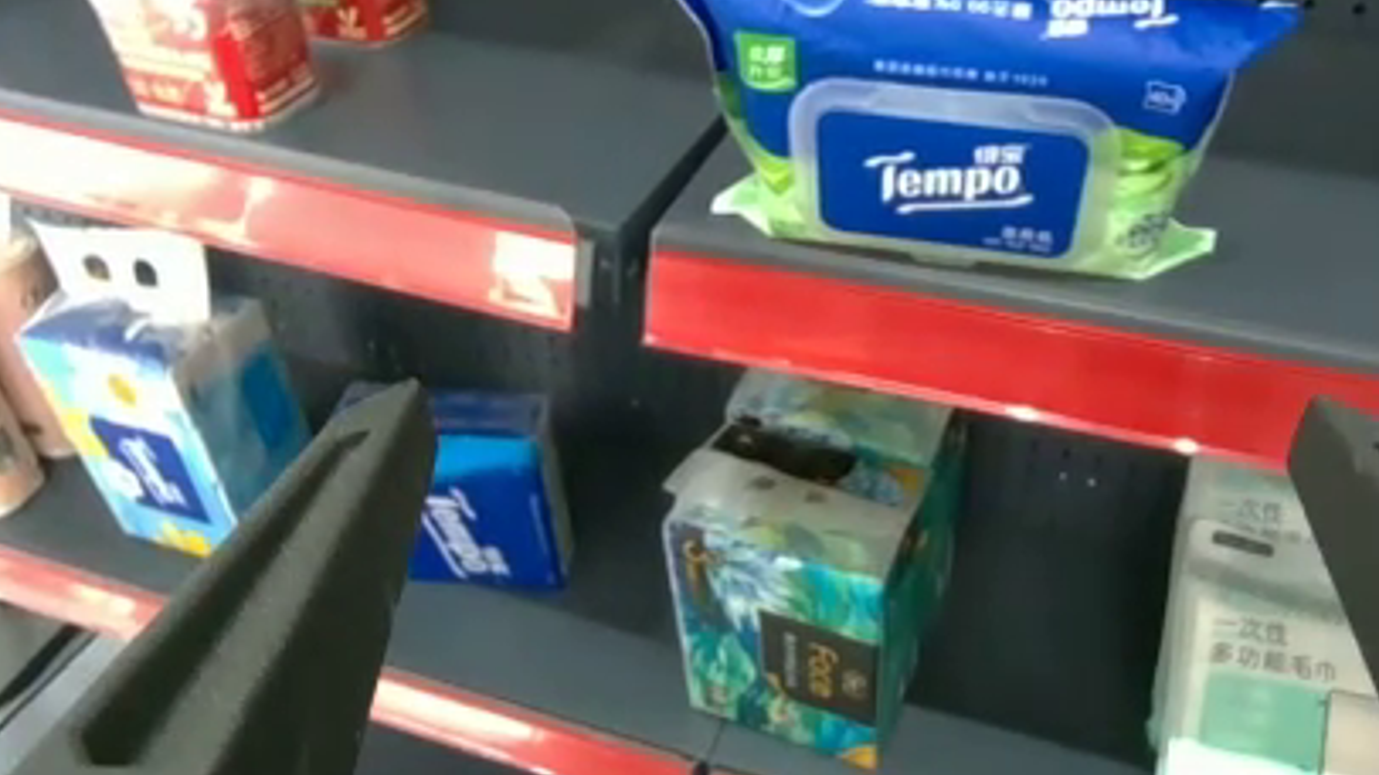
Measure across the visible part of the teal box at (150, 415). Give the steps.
True size ≈ 15.0 cm
Endpoints: (82, 453), (272, 347)
Apparent size = √((272 − 82)² + (453 − 347)²) = 218 px
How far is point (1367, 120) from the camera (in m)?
0.505
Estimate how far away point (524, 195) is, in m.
0.439
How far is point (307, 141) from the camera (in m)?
0.473
